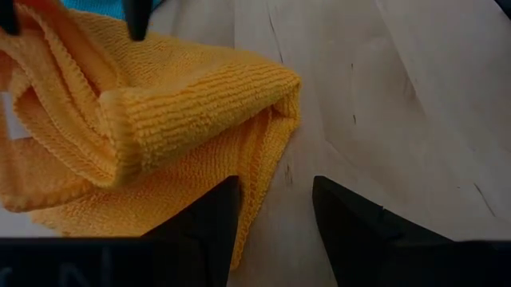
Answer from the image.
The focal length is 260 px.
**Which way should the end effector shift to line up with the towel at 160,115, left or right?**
left

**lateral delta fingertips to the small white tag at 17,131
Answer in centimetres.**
11.1 to the left

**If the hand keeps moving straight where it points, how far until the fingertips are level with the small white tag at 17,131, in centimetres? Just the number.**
0.6

